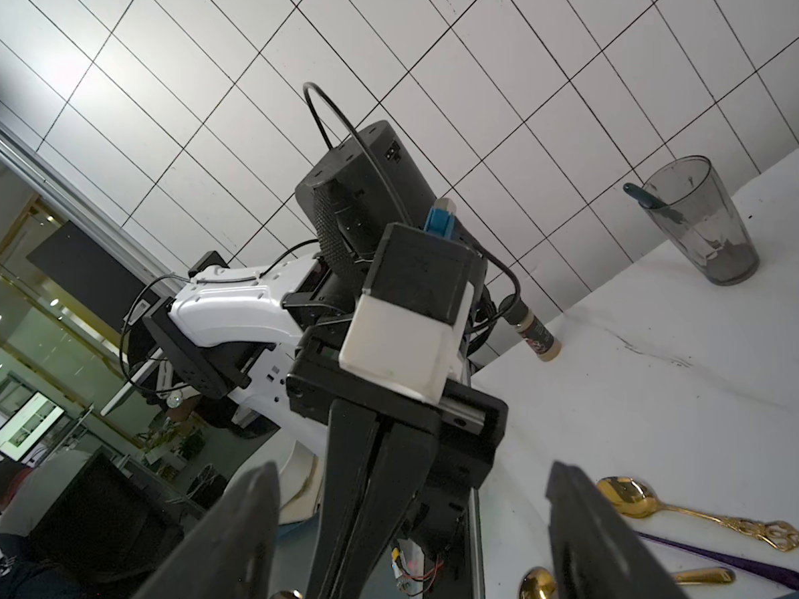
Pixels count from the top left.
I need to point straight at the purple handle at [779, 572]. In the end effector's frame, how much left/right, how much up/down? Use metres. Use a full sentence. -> Move the gripper 0.275 metres to the right and 0.274 metres down.
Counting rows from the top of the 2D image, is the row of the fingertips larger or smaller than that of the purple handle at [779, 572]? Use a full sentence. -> The row number is smaller for the fingertips.
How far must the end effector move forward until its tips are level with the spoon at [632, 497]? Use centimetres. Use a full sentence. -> The approach-axis offset between the TCP and the spoon at [632, 497] is 22.6 centimetres.
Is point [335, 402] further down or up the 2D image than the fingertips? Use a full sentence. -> In the 2D image, point [335, 402] appears further up.
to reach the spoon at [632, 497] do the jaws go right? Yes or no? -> yes
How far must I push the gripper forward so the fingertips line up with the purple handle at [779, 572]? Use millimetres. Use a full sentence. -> In the pointing direction, the distance still to close between the jaws and the purple handle at [779, 572] is 135 millimetres.
